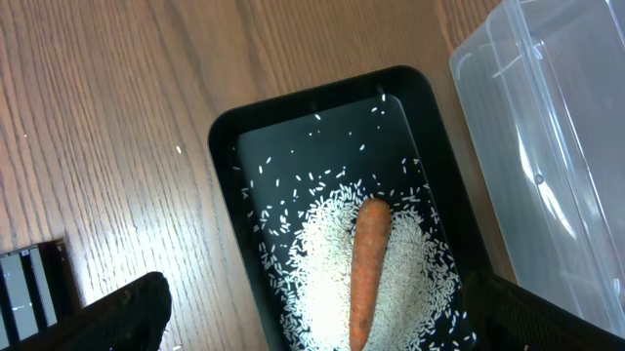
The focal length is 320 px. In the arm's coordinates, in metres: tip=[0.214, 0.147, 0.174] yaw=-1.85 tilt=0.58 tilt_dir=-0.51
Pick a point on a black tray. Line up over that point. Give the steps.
Black tray: pixel (271, 127)
Going straight down, the gripper lands at: (280, 238)
Offset right in the image ~ -0.010 m
Offset up in the image ~ 0.097 m
Image right, in the arm's axes = (cos(yaw), sin(yaw)) = (cos(-1.85), sin(-1.85)) = (-0.276, -0.961)
Image up, in the arm's axes = (-sin(yaw), cos(yaw)) = (0.961, -0.276)
Move = offset right * image right + offset up * image up = -0.010 * (-0.276, -0.961) + 0.097 * (0.961, -0.276) = (0.096, -0.017) m
Target = tip + move = (0.214, 0.147) + (0.096, -0.017) = (0.310, 0.130) m
Distance to move = sqrt(0.096**2 + (-0.017)**2) = 0.097 m
Lined up before the move (within 0.02 m)? 0.097 >= 0.02, so no
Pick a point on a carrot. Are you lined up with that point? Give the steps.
Carrot: pixel (374, 214)
Going straight down, the gripper lands at: (280, 238)
Offset right in the image ~ 0.074 m
Offset up in the image ~ 0.021 m
Image right, in the arm's axes = (cos(yaw), sin(yaw)) = (cos(-1.85), sin(-1.85)) = (-0.276, -0.961)
Image up, in the arm's axes = (-sin(yaw), cos(yaw)) = (0.961, -0.276)
Move = offset right * image right + offset up * image up = 0.074 * (-0.276, -0.961) + 0.021 * (0.961, -0.276) = (0.000, -0.077) m
Target = tip + move = (0.214, 0.147) + (0.000, -0.077) = (0.214, 0.070) m
Distance to move = sqrt(0.000**2 + (-0.077)**2) = 0.077 m
Lined up (within 0.02 m)? 0.077 >= 0.02, so no
